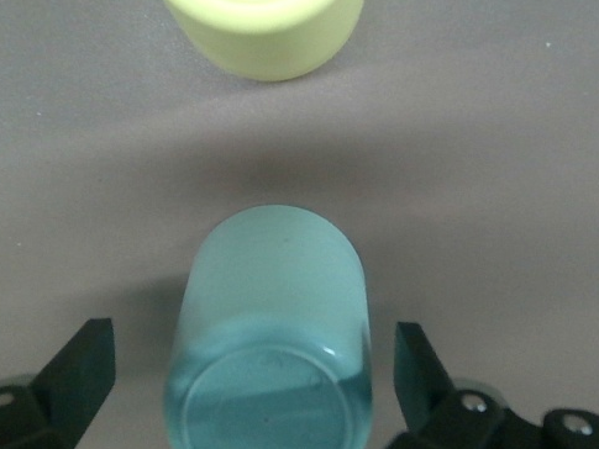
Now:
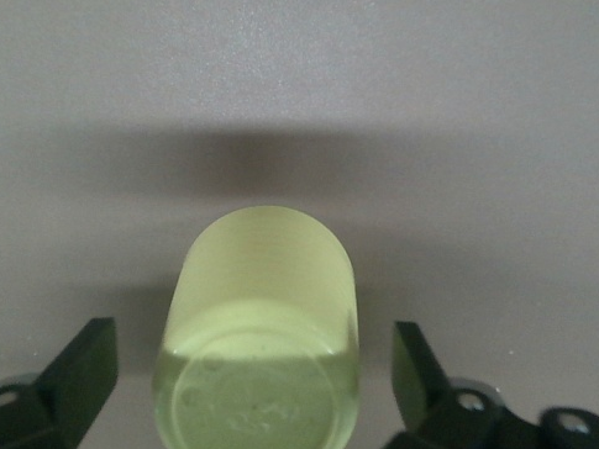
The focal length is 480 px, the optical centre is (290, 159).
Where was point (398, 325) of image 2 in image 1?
on the gripper
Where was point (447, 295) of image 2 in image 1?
out of view
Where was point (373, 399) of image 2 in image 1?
[408, 82]
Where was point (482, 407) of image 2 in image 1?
on the gripper
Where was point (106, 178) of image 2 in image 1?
out of view
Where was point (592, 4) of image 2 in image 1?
out of view
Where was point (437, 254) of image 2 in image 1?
out of view
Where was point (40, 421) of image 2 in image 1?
on the gripper
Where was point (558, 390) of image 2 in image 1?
out of view
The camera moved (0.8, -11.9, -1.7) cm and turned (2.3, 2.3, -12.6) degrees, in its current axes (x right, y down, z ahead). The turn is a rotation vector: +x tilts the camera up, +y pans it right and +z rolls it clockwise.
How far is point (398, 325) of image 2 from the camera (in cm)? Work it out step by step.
Match in image 1: it moves with the camera, so can't triangulate
Depth: about 14.3 cm
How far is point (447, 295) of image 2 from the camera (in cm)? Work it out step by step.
Match in image 1: out of view, so can't triangulate
Depth: about 20.6 cm
